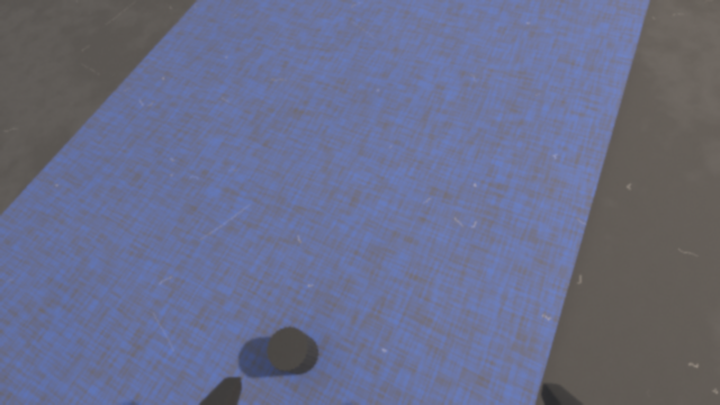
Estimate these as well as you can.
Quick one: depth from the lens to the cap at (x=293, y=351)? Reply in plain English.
Around 182 mm.
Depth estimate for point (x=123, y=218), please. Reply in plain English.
The depth is 254 mm.
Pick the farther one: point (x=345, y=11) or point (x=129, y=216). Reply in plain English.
Probably point (x=345, y=11).
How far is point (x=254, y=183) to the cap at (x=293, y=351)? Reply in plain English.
Best guess: 113 mm.
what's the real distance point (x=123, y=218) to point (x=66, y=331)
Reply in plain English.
It comes to 70 mm.
